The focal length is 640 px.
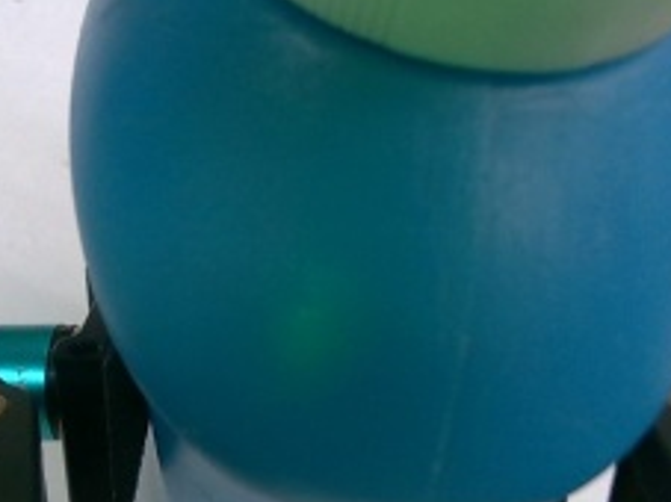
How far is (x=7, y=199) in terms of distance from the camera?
0.214 m

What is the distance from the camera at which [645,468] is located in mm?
74

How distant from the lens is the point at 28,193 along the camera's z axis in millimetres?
217

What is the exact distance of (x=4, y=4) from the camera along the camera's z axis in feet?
0.845

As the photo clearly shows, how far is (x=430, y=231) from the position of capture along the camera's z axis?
0.048m

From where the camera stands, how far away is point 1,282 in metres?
0.199

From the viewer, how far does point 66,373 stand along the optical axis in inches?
3.06

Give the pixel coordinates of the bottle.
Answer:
(385,267)

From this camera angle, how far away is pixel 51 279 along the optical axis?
20.4 centimetres
